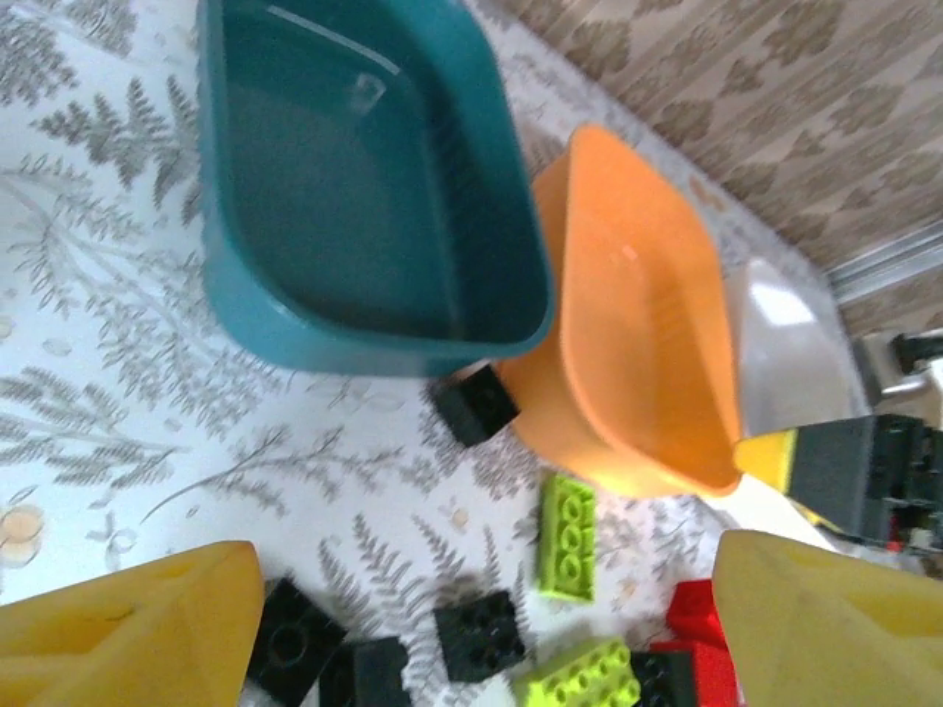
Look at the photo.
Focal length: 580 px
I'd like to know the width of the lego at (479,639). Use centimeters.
3 centimeters
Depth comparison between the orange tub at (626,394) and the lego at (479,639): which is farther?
the orange tub
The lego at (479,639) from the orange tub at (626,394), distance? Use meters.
0.22 meters
